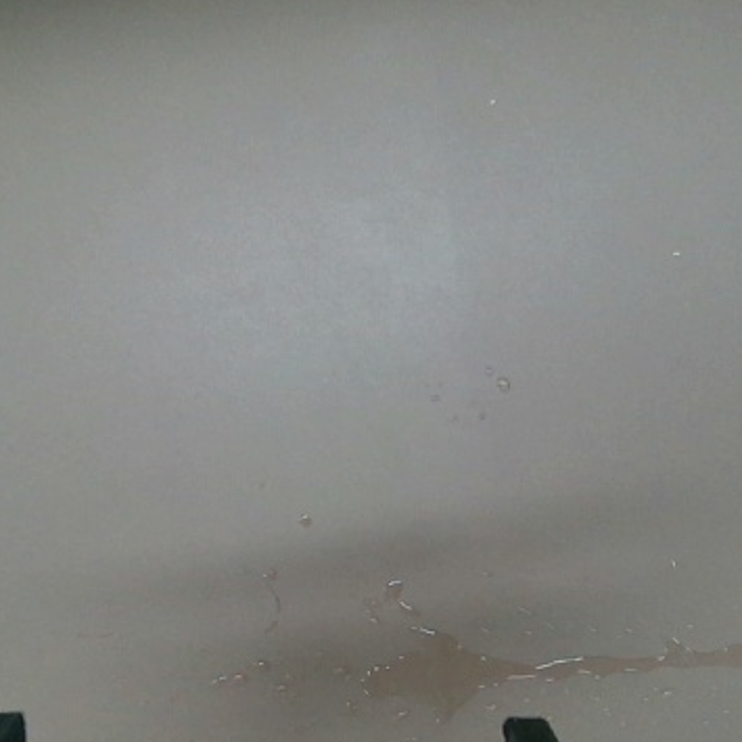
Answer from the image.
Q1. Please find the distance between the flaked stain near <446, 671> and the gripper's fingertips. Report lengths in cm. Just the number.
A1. 40.1

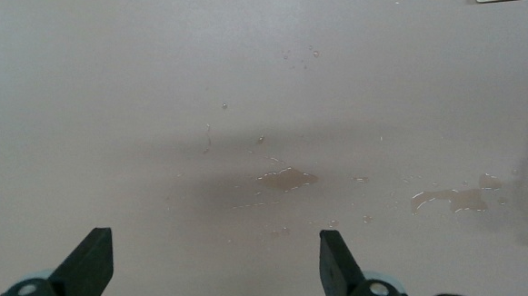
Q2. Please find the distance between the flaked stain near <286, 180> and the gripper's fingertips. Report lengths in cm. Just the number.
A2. 39.7

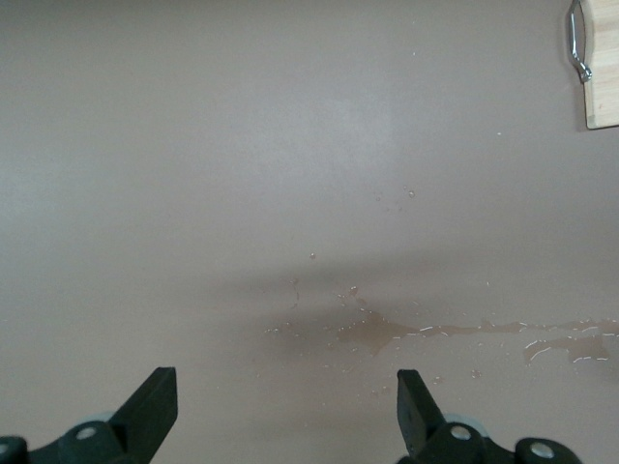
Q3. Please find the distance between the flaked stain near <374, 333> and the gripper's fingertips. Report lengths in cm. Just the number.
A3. 38.2

